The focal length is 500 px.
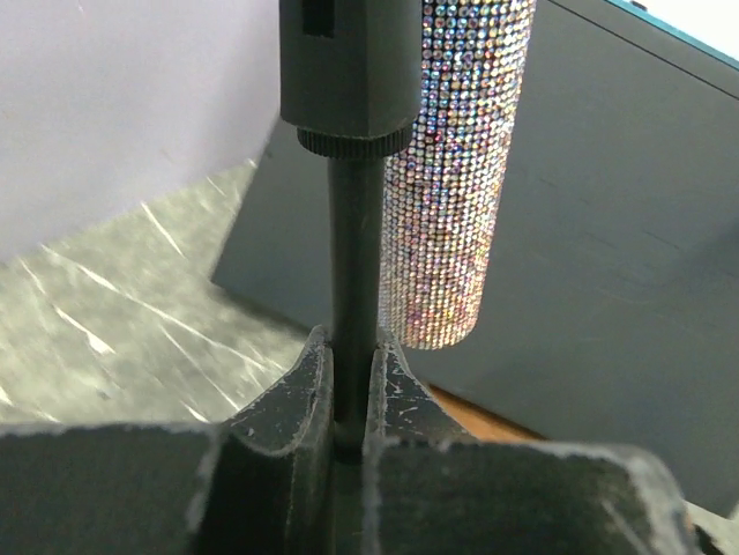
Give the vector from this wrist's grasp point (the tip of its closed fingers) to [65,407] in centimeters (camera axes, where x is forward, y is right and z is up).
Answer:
(13.1, -16.8, -5.4)

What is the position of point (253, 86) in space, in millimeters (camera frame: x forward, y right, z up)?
(480, -111, 183)

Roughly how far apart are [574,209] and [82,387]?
33.3 centimetres

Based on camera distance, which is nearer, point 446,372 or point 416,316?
point 416,316

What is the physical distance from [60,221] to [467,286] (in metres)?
0.325

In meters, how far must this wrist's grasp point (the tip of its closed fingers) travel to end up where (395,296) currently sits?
0.019

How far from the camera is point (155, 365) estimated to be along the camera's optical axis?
322mm

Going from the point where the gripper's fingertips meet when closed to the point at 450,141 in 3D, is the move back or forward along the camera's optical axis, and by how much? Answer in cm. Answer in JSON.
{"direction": "back", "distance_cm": 2.7}

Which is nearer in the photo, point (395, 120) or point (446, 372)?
point (395, 120)

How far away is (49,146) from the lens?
0.320 m

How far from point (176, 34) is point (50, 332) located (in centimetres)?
22.3

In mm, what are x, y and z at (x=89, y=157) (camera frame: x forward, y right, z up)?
(354, -197, 84)

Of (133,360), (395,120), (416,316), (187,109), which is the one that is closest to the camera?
(395,120)

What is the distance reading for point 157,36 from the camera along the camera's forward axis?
0.348 meters

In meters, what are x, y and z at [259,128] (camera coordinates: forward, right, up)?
(0.528, -0.116, 0.156)

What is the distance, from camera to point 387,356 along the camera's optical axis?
0.117m

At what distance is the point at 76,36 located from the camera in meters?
0.296

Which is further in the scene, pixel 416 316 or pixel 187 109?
pixel 187 109

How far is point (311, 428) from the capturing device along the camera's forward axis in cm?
7.8

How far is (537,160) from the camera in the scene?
338mm

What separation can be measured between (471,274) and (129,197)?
0.347m

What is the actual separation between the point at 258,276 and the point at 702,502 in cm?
38.3

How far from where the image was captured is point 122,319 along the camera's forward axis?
13.25 inches

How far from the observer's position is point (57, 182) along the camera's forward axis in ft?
1.112

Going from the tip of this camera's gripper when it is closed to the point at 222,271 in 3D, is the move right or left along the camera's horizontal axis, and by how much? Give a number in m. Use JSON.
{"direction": "left", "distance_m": 0.104}

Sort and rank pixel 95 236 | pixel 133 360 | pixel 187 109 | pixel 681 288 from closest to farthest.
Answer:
pixel 133 360
pixel 681 288
pixel 95 236
pixel 187 109

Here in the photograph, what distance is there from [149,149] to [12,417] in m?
0.224
